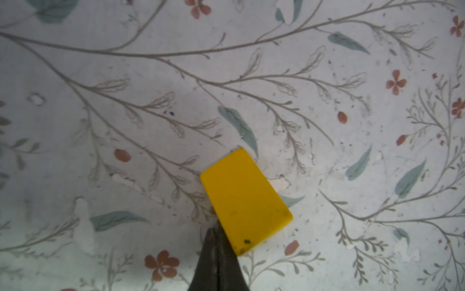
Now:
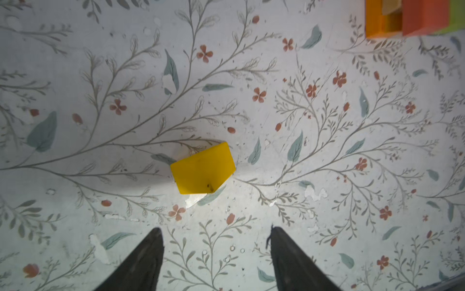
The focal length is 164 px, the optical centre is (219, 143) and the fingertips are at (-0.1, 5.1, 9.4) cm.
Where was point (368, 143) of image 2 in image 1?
out of view
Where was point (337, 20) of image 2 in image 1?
out of view
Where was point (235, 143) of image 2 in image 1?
[339, 140]
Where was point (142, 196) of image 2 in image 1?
[181, 166]
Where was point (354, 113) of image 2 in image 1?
out of view
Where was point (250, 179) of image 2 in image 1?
[338, 200]
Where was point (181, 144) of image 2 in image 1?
[268, 108]
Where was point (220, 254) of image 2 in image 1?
out of view
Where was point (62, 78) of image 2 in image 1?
out of view
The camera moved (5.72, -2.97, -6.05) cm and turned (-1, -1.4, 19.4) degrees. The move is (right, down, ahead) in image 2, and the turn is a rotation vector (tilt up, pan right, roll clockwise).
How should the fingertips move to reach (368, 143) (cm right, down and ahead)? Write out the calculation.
In image 1: out of view, so can't triangulate
Depth ≈ 19.1 cm
Right of the camera ≈ 17.6 cm
Down from the camera ≈ -0.1 cm
Offset = (right, down, depth) - fingertips = (17.6, -0.1, 19.1) - (-0.1, 5.1, 9.4) = (17.7, -5.2, 9.7) cm
Between the fingers? no
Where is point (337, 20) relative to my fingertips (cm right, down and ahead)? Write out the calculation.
In image 1: out of view, so can't triangulate
Depth ≈ 16.8 cm
Right of the camera ≈ 12.2 cm
Down from the camera ≈ -11.9 cm
Offset = (right, down, depth) - fingertips = (12.2, -11.9, 16.8) - (-0.1, 5.1, 9.4) = (12.3, -17.0, 7.4) cm
Between the fingers? no
